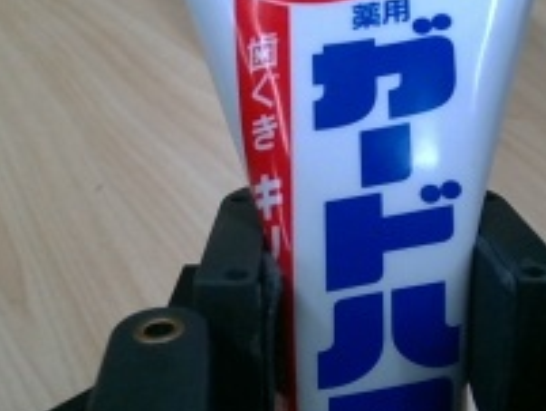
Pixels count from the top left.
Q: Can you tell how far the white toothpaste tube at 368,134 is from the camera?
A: 7.5 cm
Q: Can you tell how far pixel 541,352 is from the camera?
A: 7.2 cm
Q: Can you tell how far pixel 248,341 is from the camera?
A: 7.4 cm
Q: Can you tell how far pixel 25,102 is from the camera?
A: 28.5 cm
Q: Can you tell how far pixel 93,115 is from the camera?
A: 28.1 cm
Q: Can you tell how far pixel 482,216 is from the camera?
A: 8.6 cm
